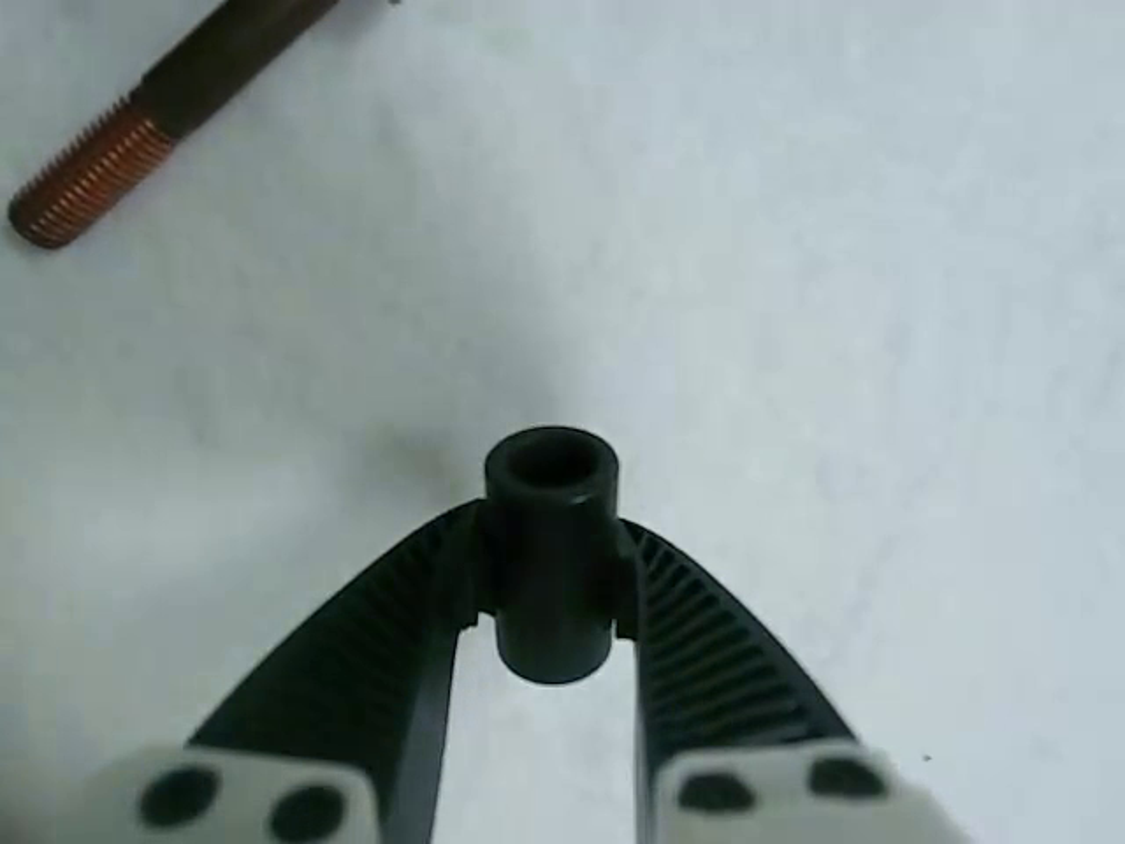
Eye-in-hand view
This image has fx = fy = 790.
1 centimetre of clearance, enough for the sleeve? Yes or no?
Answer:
No.
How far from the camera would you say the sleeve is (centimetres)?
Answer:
11.7 centimetres.
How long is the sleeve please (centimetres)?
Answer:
4.2 centimetres.
